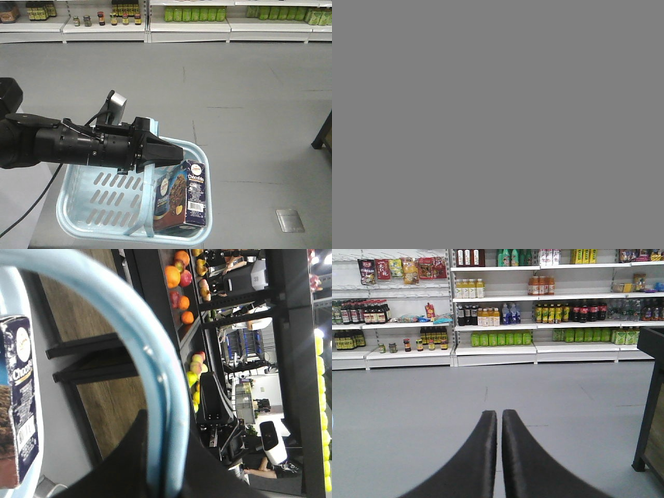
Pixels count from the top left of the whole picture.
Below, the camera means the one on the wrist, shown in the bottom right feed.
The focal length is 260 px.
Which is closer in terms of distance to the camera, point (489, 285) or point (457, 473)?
point (457, 473)

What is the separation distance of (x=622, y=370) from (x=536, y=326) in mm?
977

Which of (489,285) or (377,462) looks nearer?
(377,462)

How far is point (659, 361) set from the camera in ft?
3.598

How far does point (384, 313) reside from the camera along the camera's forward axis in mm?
2758

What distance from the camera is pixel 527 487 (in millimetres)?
61

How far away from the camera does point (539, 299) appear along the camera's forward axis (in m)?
2.652

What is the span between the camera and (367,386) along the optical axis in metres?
2.404

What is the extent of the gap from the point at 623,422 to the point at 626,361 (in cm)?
128.3

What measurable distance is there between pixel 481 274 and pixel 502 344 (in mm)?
799

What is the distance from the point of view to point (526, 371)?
2.634 meters

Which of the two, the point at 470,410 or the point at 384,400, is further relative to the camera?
the point at 384,400

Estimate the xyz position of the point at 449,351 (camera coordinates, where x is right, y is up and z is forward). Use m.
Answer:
(-0.512, 0.148, 2.802)

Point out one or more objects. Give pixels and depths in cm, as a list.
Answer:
- dark stand (648, 420): 120.9 cm

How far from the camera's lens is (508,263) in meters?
2.559

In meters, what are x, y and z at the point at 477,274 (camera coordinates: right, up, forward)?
(-0.201, 0.991, 2.820)

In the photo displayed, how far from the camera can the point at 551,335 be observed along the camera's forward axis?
3050 millimetres

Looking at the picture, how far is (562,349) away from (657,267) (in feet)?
4.553
